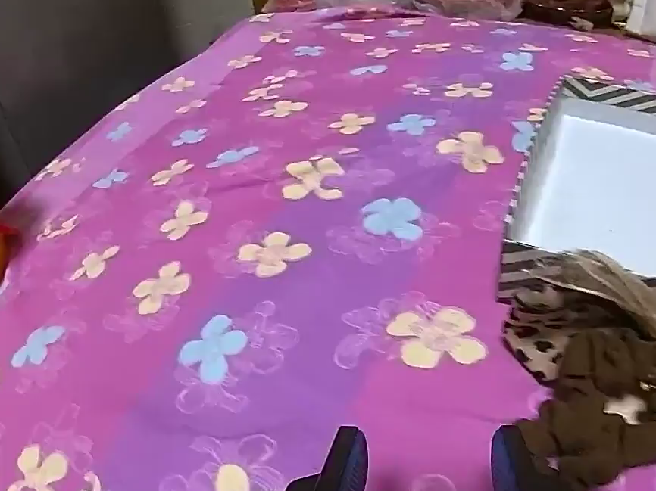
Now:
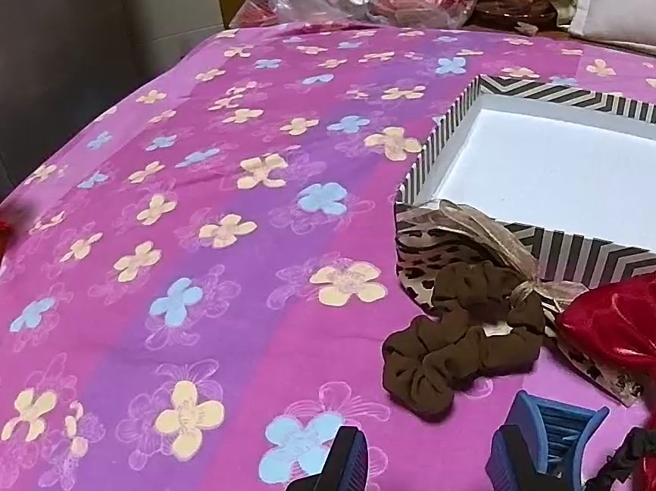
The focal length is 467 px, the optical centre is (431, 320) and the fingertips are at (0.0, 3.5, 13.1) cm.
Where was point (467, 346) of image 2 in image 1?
[609, 445]
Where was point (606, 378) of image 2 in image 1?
out of view
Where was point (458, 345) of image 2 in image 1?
[600, 443]
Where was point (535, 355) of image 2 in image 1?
out of view
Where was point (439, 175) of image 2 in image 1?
[534, 196]
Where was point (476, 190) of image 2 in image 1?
[576, 221]
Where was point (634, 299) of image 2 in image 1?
out of view
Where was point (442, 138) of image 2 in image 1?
[538, 152]
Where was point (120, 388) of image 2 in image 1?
[147, 462]
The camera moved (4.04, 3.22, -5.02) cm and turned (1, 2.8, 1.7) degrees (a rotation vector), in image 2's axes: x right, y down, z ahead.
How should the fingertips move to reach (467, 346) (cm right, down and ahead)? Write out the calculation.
Match in image 1: (609, 445)
Lens distortion: too large to triangulate
Estimated depth ≈ 20.3 cm
Right of the camera = (x - centre x) · depth / focal length = (467 - 431) · 20.3 / 467 = 1.6 cm
Down from the camera = (y - centre y) · depth / focal length = (346 - 320) · 20.3 / 467 = 1.1 cm
Offset = (right, down, depth) - fingertips = (1.6, 1.1, 20.3) - (0.0, 3.5, 13.1) = (1.6, -2.4, 7.2) cm
Would the fingertips close on that exact spot? no
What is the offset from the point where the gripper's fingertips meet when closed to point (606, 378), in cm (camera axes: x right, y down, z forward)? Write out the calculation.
Match in image 1: out of view, so can't triangulate
Estimated depth ≈ 20.1 cm
Right of the camera ≈ 8.0 cm
Down from the camera ≈ 2.7 cm
Offset = (right, down, depth) - fingertips = (8.0, 2.7, 20.1) - (0.0, 3.5, 13.1) = (8.0, -0.8, 7.0) cm
Would the fingertips close on that exact spot? no
